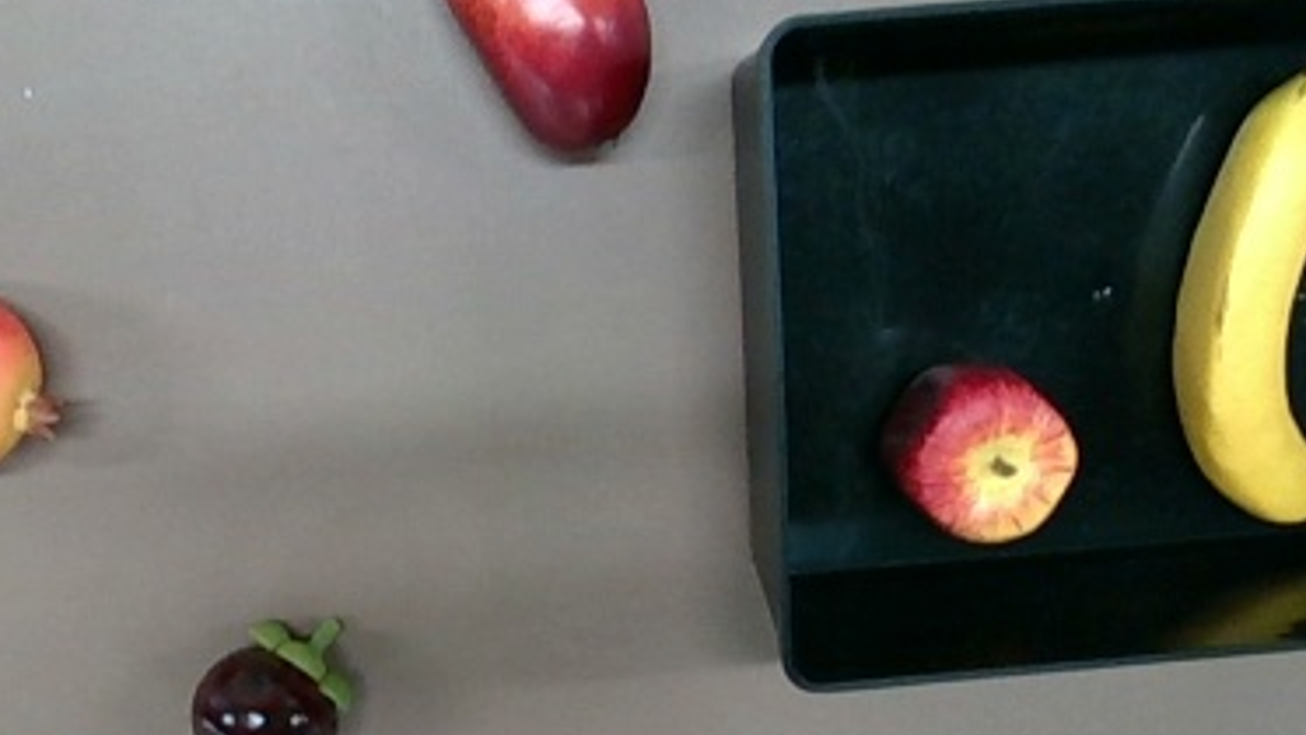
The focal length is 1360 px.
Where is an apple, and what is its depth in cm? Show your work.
Pixel: (982, 449)
Opposite edges: (912, 382), (1046, 516)
Size in pixels = √((1046 − 912)² + (516 − 382)²) = 190 px
Real size ≈ 7.2 cm
Distance from the camera = focal length × real size ÷ size in pixels = 1360 × 7.2 ÷ 190 = 51.5 cm
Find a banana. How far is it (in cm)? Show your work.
Pixel: (1283, 159)
Opposite edges: (1250, 113), (1287, 524)
Size in pixels = √((1287 − 1250)² + (524 − 113)²) = 413 px
Real size ≈ 17.0 cm
Distance from the camera = focal length × real size ÷ size in pixels = 1360 × 17.0 ÷ 413 = 56.0 cm
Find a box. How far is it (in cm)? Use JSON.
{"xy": [975, 180], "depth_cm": 55.5}
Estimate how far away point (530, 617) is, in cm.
60.0
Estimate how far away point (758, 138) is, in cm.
47.4
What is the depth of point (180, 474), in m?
0.583
